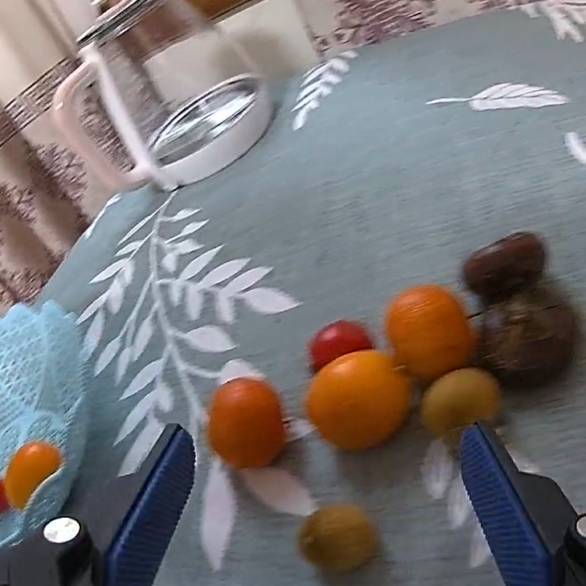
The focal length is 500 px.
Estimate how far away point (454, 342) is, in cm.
18.6
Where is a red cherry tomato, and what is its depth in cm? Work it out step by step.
Pixel: (338, 339)
Edge pixels: (309, 354), (365, 329)
Span in pixels = √((365 - 309)² + (354 - 329)²) = 61 px
Physical span ≈ 2.7 cm
Distance = focal length × physical span / span in pixels = 500 × 2.7 / 61 = 22.1 cm
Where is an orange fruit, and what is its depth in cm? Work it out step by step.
Pixel: (361, 397)
Edge pixels: (316, 429), (402, 371)
Span in pixels = √((402 - 316)² + (429 - 371)²) = 104 px
Physical span ≈ 4.0 cm
Distance = focal length × physical span / span in pixels = 500 × 4.0 / 104 = 19.2 cm
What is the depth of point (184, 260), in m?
0.36
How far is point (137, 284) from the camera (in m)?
0.37
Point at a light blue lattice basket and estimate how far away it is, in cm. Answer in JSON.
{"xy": [8, 390], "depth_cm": 32.1}
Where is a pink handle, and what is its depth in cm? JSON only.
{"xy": [66, 107], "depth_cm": 37.3}
